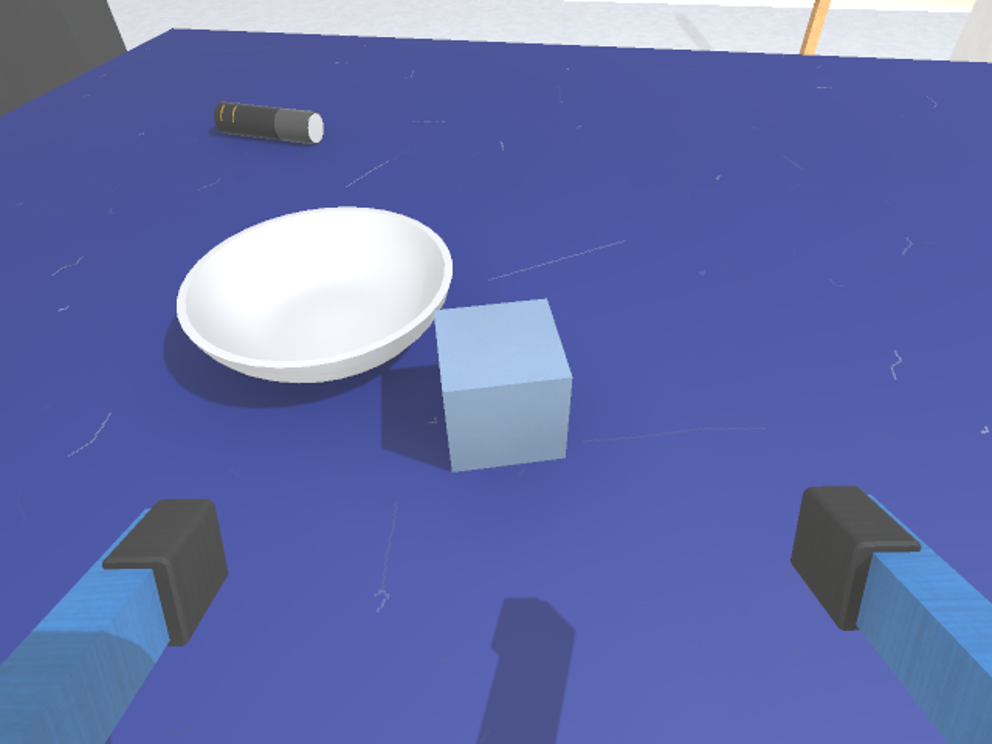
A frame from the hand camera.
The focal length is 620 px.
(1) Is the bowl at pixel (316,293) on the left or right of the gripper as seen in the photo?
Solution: left
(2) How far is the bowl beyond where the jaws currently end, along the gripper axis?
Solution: around 17.1 centimetres
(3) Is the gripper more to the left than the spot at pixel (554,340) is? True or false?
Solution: true
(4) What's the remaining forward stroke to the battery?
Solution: around 31.3 centimetres
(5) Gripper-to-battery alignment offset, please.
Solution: left: 13.1 centimetres, up: 7.0 centimetres
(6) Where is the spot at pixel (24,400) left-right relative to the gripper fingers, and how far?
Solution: left: 17.1 centimetres
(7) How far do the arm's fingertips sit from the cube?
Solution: around 7.6 centimetres
